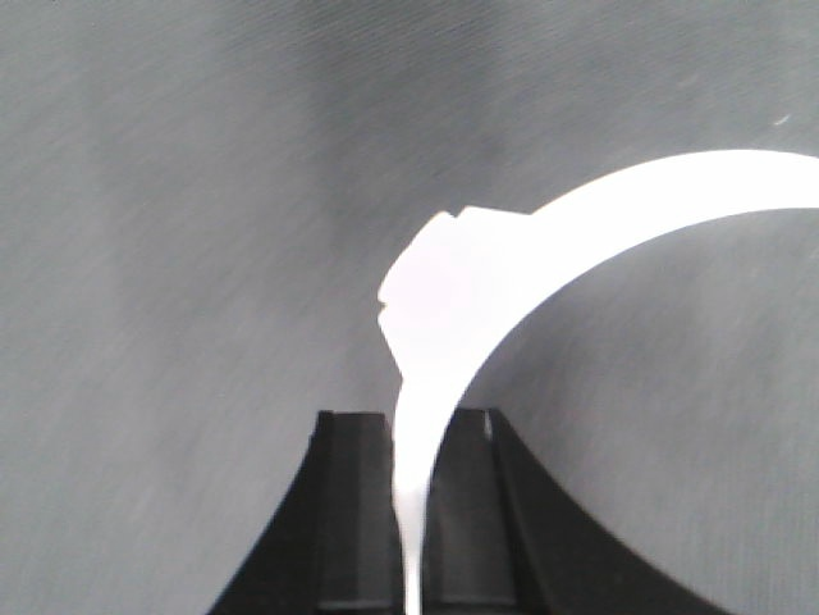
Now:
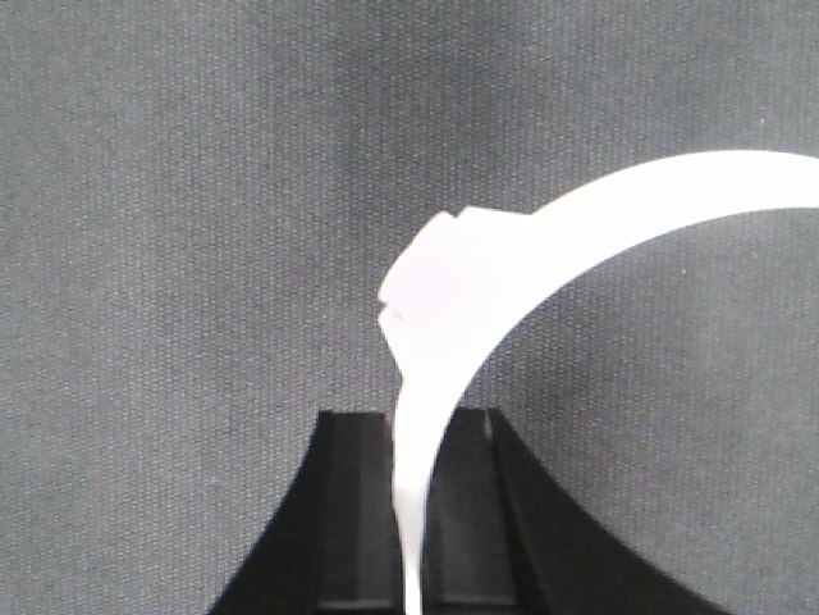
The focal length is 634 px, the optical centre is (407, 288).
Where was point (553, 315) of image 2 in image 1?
hidden
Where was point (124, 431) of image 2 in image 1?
[105, 434]
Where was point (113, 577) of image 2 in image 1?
[99, 577]
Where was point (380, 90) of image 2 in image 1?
[361, 85]
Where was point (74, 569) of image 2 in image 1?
[59, 571]
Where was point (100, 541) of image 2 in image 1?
[84, 543]
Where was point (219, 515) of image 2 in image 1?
[206, 514]
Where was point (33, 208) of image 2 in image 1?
out of view
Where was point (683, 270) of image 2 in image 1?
hidden
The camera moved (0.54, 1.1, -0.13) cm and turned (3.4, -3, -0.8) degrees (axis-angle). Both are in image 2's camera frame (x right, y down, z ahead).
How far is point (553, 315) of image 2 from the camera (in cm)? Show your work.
Match in image 1: hidden, so can't triangulate
Depth by eye ≈ 19.3 cm
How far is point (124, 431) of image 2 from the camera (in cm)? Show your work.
Match in image 1: (105, 434)
Lens distortion: small
Corrected for the turn = (105, 434) rotated by (-3.4, 3, 0.8) degrees = (138, 466)
Parallax in y = 466 - 431 = 35 px
Pixels from centre = 466 - 288 = 178 px
Depth = (focal length * move down - pixels from centre * move ahead) / parallax = (634 * 1.1 - 178 * (-0.13)) / 35 = (697.4 - (-23.14)) / 35 = 720.54 / 35 = 20.6 cm
